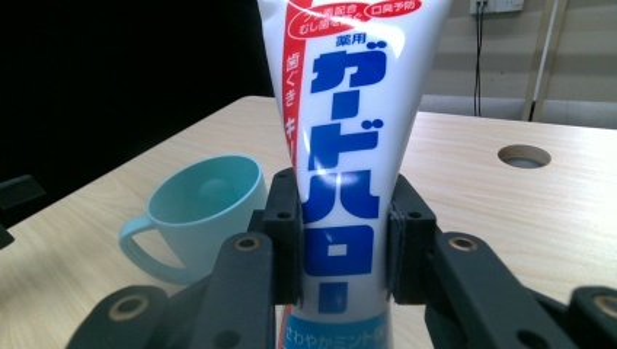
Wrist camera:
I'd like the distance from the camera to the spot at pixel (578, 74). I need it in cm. 109
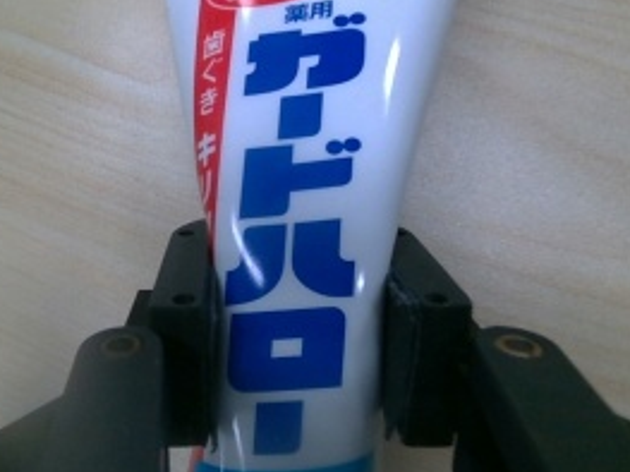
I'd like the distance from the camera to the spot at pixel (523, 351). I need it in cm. 7
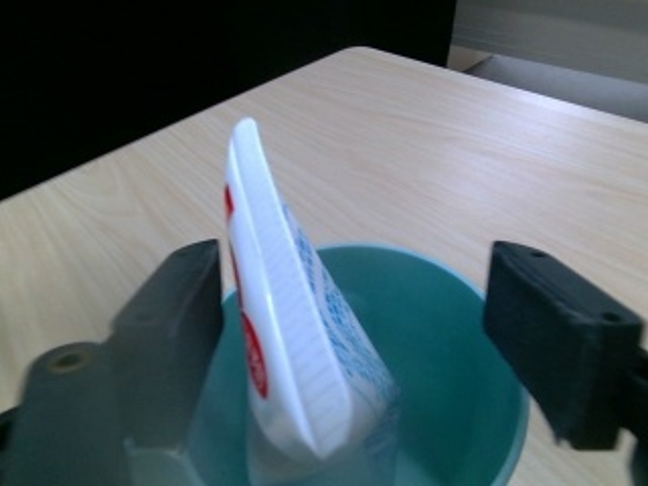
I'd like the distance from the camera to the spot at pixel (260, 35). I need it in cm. 81
